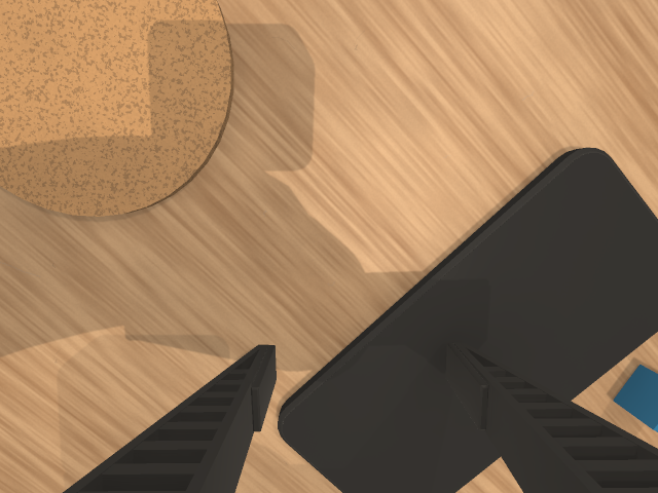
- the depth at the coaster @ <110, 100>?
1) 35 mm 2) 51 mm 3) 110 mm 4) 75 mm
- 3)
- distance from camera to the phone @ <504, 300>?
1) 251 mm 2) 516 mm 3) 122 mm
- 3)
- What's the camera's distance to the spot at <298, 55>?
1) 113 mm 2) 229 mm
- 1)
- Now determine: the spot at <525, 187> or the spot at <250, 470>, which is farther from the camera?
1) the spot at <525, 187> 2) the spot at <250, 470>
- 2)
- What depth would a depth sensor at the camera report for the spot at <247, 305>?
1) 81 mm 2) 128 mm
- 2)
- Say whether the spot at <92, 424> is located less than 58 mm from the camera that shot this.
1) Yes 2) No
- 2)
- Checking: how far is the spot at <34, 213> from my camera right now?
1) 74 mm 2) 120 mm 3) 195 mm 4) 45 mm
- 2)
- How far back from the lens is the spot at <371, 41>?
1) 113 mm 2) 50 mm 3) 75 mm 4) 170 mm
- 1)
